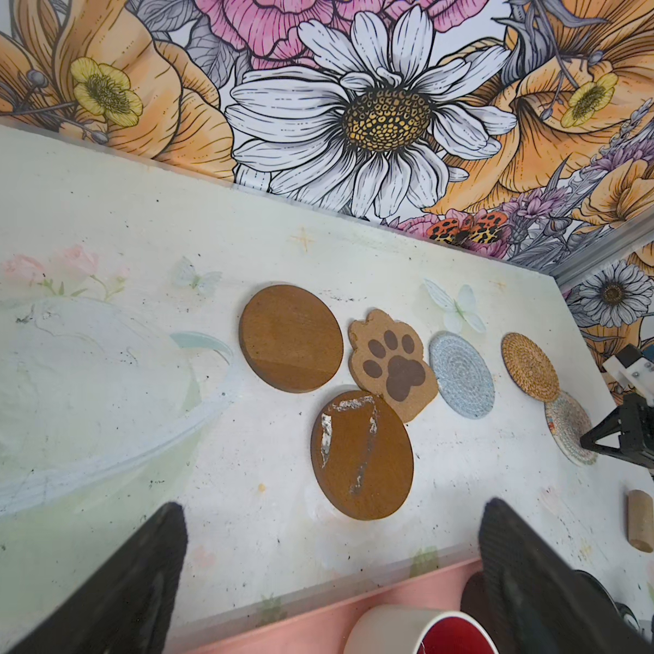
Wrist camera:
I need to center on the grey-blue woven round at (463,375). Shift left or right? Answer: Confirmed: right.
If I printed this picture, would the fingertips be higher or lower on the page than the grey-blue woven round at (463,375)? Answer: In the picture, the fingertips appear lower than the grey-blue woven round at (463,375).
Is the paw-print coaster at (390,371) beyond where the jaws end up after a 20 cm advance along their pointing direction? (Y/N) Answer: Y
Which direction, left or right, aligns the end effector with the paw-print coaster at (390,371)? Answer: From what I can see, right.
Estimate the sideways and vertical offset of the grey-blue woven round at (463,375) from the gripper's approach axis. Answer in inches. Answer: The gripper should go 7 in to the right and 7 in down.
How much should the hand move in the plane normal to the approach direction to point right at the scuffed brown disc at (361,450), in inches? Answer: The sideways and vertical offset from the gripper's axis to the scuffed brown disc at (361,450) is 1 in to the right and 7 in down.
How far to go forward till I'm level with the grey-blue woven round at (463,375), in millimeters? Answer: 328 mm more.
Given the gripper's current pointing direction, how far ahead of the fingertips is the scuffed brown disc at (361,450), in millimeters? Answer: Looks like 196 mm.
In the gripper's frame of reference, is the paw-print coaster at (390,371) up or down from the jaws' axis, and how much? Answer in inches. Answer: For the arm to point straight at the paw-print coaster at (390,371), its up/down shift in the gripper's own frame is 6 in down.
